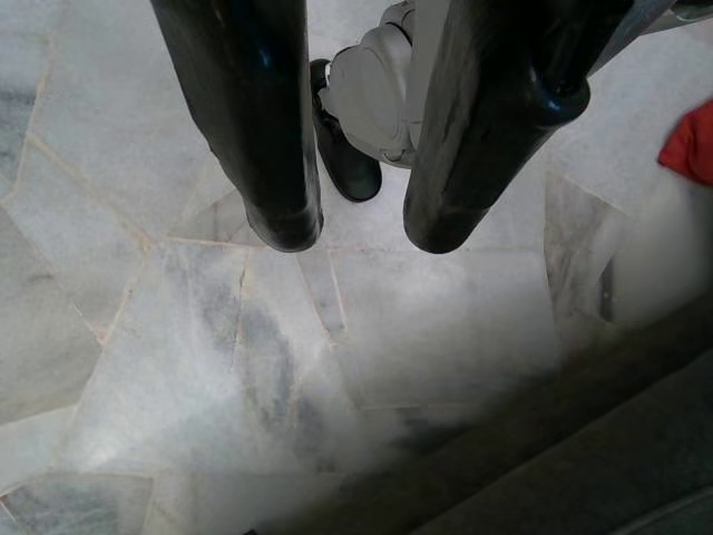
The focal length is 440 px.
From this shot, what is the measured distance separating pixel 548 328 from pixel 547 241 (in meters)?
0.138

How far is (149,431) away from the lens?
618 millimetres

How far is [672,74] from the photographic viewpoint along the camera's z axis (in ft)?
2.261

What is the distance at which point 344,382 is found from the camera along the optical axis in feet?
2.122

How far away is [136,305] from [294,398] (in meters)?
0.256

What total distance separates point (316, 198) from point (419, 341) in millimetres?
594

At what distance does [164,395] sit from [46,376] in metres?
0.157

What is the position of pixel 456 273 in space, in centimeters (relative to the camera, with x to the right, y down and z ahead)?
(14.5, 1.5, 65.9)

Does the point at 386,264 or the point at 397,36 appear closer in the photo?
the point at 397,36

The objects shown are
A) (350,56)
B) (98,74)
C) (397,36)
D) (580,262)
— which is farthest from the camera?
(580,262)

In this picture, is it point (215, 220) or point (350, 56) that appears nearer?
point (350, 56)

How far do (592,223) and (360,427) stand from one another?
0.480 m

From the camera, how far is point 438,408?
671mm

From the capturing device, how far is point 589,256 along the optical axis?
0.697m

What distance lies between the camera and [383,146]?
0.302m

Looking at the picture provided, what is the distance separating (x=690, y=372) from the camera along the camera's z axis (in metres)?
0.435

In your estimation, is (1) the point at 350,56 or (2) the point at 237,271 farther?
(2) the point at 237,271

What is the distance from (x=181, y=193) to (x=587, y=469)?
565mm

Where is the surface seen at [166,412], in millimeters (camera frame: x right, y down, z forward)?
(-273, 211, 618)

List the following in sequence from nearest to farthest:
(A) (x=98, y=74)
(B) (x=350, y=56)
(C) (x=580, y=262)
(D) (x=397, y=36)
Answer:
(D) (x=397, y=36)
(B) (x=350, y=56)
(A) (x=98, y=74)
(C) (x=580, y=262)

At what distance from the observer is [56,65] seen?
56.3cm

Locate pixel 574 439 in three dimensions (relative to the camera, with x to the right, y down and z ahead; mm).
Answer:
(210, 172, 426)

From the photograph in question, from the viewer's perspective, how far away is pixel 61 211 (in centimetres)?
58.0
